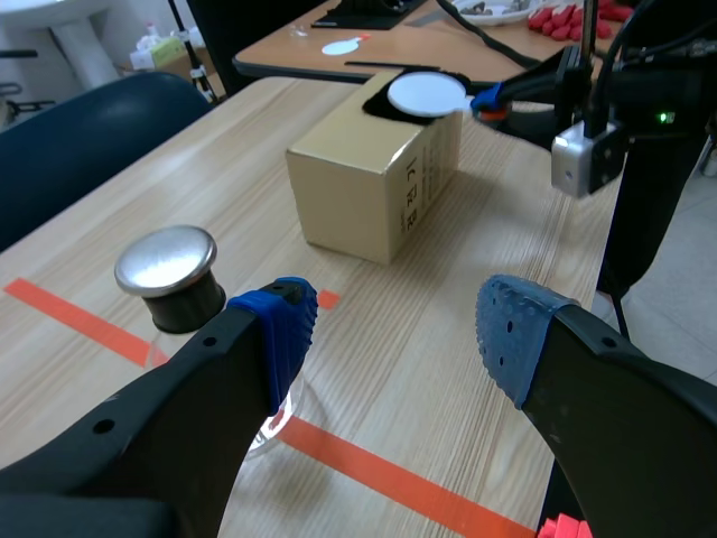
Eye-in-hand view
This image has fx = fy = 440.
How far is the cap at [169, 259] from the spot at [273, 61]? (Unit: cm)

That's roughly 72.5 cm.

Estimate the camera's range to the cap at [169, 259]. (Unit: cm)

The depth is 21.4 cm.

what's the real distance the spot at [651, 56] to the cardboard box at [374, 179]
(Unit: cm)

roughly 20.7 cm

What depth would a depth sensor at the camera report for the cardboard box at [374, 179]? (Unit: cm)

34.8 cm from the camera.

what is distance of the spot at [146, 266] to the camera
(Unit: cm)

I'd say 21.2 cm.

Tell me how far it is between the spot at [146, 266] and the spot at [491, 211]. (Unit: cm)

Just about 34.4 cm.

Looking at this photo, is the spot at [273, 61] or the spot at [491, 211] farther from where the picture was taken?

Looks like the spot at [273, 61].

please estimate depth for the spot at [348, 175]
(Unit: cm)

Looks like 35.9 cm.

